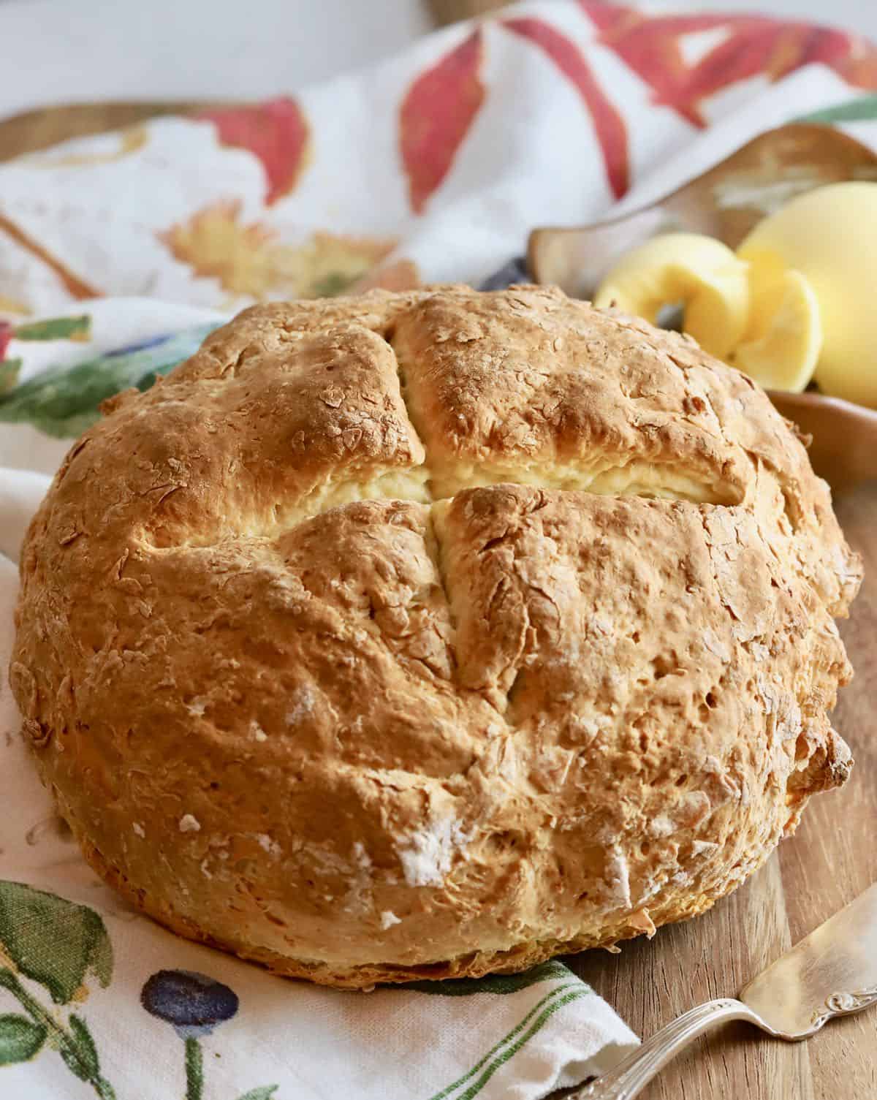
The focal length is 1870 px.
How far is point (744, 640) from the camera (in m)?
0.437
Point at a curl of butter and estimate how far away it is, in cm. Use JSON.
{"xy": [724, 305], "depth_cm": 56.3}
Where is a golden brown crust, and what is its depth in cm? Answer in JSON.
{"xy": [433, 637], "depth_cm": 42.3}
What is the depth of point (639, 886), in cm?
42.7
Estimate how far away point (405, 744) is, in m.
0.414
